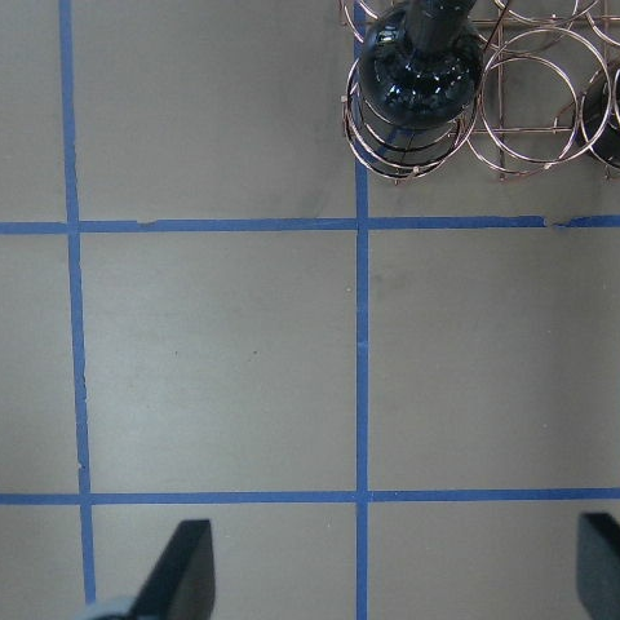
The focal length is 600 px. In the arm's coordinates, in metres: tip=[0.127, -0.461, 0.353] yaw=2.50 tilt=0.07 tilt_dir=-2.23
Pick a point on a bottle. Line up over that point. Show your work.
Bottle: pixel (419, 61)
Where the gripper would land: (361, 361)
Gap right in the image: about 0.031 m
Gap up in the image: about 0.183 m
Image right, in the arm's axes = (cos(yaw), sin(yaw)) = (cos(2.50), sin(2.50)) = (-0.801, 0.598)
Image up, in the arm's axes = (-sin(yaw), cos(yaw)) = (-0.598, -0.801)
Move = gap right * image right + gap up * image up = 0.031 * (-0.801, 0.598) + 0.183 * (-0.598, -0.801) = (-0.134, -0.128) m
Target = tip + move = (0.127, -0.461) + (-0.134, -0.128) = (-0.007, -0.589) m
Length of the move = sqrt((-0.134)^2 + (-0.128)^2) = 0.185 m
Lined up before moving (within 0.02 m)? 0.185 >= 0.02, so no
